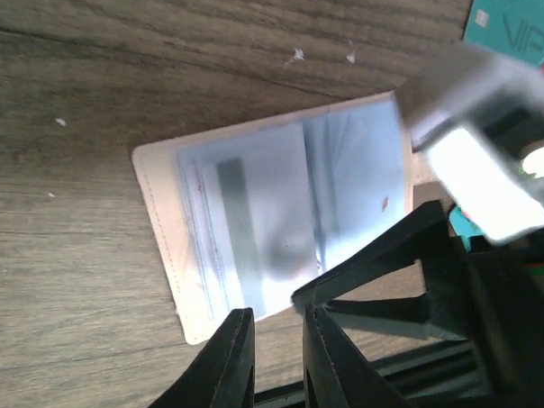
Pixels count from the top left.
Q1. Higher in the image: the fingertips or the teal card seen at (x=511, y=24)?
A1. The teal card seen at (x=511, y=24).

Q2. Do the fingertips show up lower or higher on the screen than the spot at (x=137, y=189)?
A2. Lower.

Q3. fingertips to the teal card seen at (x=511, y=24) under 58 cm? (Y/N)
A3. Y.

